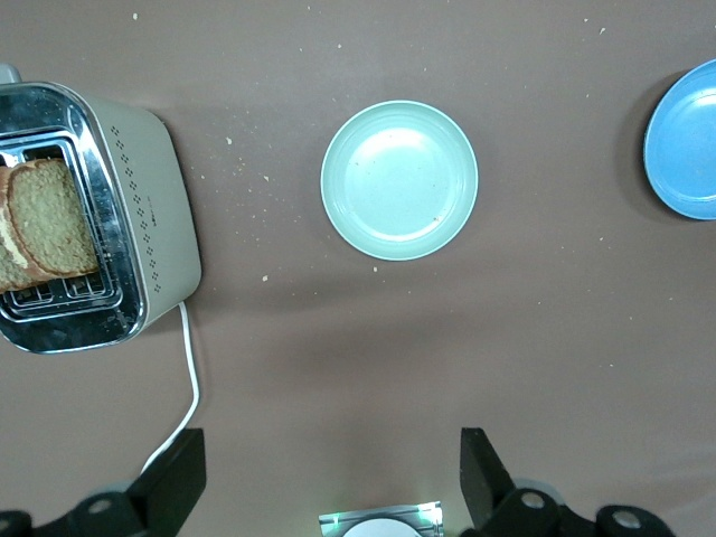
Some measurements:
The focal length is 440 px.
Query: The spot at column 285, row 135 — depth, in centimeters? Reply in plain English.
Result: The range from the camera to the spot at column 285, row 135 is 55.3 cm.
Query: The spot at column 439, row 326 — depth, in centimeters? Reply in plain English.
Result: The range from the camera to the spot at column 439, row 326 is 61.4 cm.
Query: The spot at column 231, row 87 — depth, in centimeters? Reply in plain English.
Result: The range from the camera to the spot at column 231, row 87 is 53.8 cm.
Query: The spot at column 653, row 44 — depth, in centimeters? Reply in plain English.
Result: The range from the camera to the spot at column 653, row 44 is 53.2 cm.
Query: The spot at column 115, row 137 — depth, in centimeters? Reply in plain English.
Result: The range from the camera to the spot at column 115, row 137 is 41.0 cm.
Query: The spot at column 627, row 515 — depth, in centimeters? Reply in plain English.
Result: The range from the camera to the spot at column 627, row 515 is 9.5 cm.
